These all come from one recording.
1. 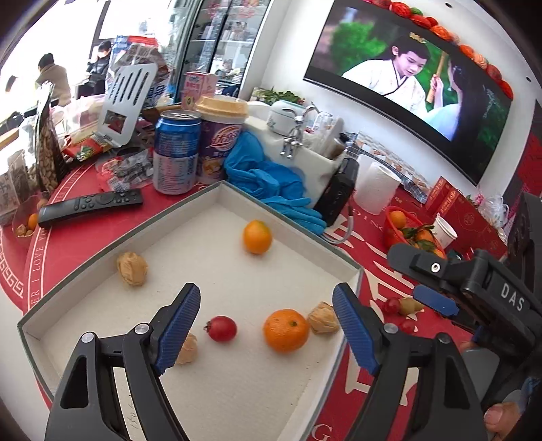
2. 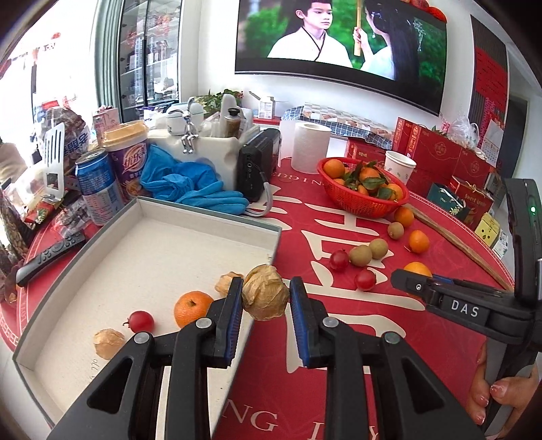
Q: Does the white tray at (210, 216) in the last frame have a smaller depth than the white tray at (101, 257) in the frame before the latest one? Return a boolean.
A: false
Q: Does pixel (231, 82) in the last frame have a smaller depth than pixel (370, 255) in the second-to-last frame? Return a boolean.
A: false
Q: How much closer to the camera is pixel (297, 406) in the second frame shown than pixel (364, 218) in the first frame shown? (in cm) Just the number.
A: 28.3
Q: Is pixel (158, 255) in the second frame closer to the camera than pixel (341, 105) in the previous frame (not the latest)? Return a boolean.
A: true
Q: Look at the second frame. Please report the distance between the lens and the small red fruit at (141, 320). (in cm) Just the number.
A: 14.1
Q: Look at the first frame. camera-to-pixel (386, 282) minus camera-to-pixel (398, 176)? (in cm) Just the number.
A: -102.2
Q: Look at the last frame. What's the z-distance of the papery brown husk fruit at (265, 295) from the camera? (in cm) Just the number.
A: 10.2
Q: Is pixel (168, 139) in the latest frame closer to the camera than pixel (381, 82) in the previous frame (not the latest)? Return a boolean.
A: true
